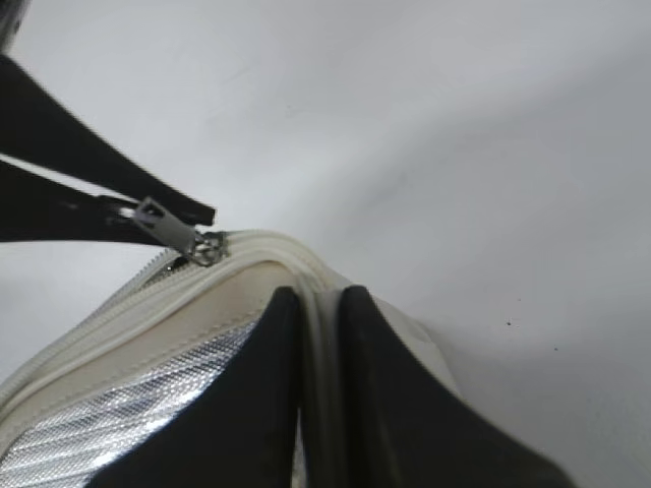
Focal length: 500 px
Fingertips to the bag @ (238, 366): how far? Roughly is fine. about 40 mm
